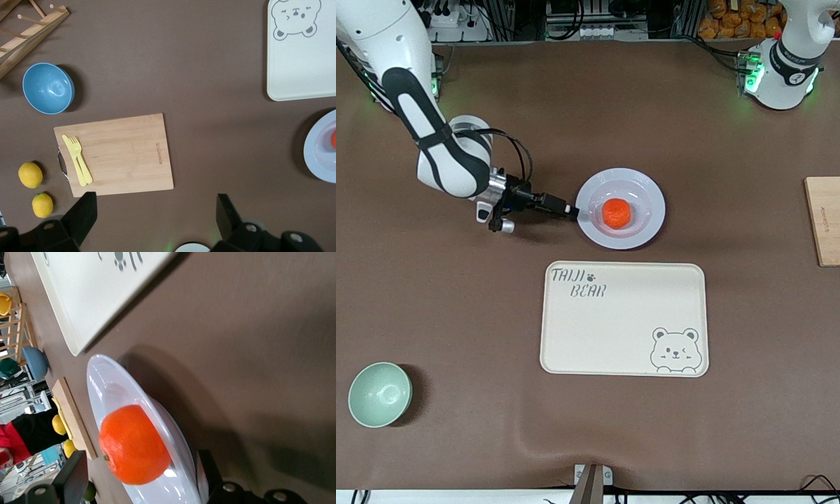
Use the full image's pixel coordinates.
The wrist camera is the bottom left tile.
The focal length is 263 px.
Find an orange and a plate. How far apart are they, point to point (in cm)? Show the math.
Orange: at (134, 444), depth ~ 22.4 cm
Plate: at (110, 387), depth ~ 28.3 cm
Difference in the image plane ~ 5.4 cm
Depth difference = 28.3 - 22.4 = 5.9 cm
Straight-line distance = sqrt(difference in the image plane**2 + depth difference**2) = sqrt(5.4**2 + 5.9**2) = 8.0 cm
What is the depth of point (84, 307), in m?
0.334
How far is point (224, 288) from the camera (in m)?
0.136
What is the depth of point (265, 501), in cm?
10.3
